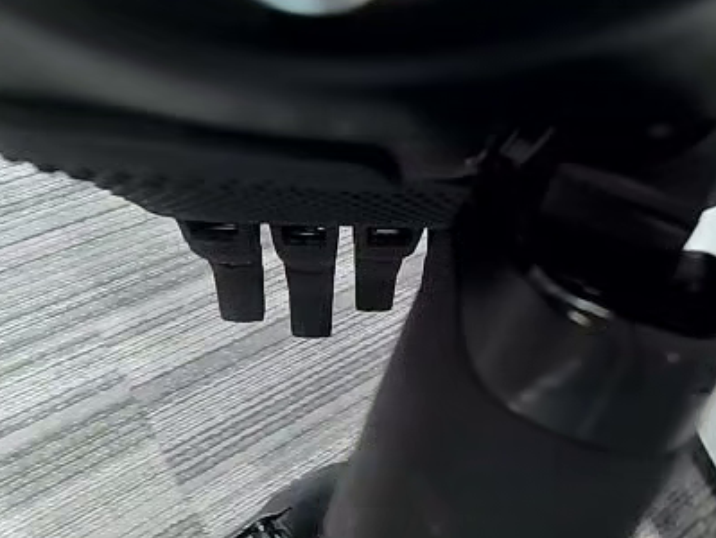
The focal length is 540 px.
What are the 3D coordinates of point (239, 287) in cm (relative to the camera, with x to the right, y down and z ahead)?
(-3.0, 0.5, 13.9)

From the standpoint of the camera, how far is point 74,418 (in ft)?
1.591

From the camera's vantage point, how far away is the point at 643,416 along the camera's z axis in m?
0.061

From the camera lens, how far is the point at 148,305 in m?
0.530

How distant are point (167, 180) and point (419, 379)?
0.140 ft

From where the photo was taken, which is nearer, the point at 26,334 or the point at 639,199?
the point at 639,199

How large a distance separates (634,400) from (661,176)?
26 millimetres

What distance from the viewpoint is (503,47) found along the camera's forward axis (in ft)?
0.168

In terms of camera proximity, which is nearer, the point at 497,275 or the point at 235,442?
the point at 497,275

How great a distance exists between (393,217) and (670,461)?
0.160 feet

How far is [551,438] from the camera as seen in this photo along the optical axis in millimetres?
64

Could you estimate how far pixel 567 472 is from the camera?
0.065 metres

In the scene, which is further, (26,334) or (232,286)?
(26,334)

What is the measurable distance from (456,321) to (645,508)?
36mm

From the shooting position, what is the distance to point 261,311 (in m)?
0.154

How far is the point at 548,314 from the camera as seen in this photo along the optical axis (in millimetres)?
60

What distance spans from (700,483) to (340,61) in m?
0.671

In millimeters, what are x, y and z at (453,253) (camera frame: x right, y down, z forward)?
(13, -2, 73)

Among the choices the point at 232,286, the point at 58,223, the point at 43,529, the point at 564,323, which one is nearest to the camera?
the point at 564,323

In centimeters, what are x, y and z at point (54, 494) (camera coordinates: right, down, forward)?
(-26.2, 19.5, 46.1)

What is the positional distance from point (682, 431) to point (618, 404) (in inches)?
0.43

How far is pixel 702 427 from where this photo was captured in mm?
536

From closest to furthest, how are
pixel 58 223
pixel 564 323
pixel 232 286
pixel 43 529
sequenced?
pixel 564 323
pixel 232 286
pixel 43 529
pixel 58 223
